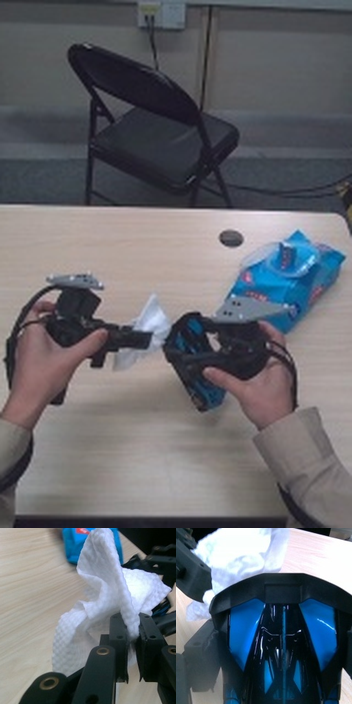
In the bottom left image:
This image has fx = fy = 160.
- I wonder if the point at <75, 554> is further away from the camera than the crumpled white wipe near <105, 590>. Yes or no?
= yes
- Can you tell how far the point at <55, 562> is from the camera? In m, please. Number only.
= 0.306
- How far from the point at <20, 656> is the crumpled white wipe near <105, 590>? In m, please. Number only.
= 0.146
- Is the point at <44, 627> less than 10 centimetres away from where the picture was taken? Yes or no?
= no
